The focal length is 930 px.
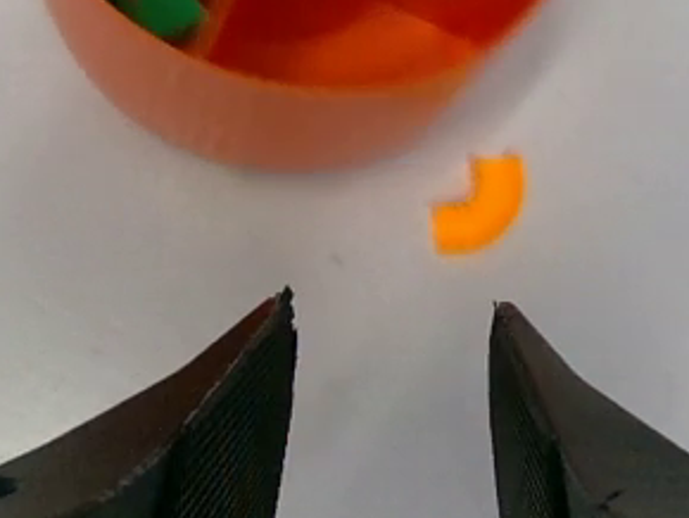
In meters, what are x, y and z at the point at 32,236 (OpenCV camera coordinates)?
(-0.095, -0.007, 0.293)

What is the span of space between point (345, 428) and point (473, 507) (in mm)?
47

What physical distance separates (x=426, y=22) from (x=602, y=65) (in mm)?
77

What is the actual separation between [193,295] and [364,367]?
58 mm

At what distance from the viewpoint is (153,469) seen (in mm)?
84

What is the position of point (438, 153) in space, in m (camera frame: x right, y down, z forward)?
(0.032, -0.036, 0.315)

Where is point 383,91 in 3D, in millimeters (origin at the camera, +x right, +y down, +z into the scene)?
(10, -41, 224)

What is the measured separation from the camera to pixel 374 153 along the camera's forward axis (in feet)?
0.966

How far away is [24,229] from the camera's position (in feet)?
0.961

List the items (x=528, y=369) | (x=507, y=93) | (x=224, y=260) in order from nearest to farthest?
(x=528, y=369) < (x=224, y=260) < (x=507, y=93)

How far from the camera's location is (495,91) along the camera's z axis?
32.2 cm

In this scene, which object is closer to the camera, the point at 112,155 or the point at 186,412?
the point at 186,412

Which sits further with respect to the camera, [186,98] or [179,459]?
[186,98]

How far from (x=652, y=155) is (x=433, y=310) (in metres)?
0.100

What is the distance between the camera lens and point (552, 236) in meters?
0.314

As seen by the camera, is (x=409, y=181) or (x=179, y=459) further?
(x=409, y=181)

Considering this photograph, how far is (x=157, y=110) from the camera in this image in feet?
0.841

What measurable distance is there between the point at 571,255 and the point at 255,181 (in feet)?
0.358

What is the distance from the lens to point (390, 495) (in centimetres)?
29.0

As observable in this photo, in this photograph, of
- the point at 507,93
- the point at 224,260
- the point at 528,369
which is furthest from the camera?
the point at 507,93

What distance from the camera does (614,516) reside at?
6.6cm

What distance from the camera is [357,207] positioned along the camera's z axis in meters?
0.307

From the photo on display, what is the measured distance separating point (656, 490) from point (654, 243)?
0.844ft
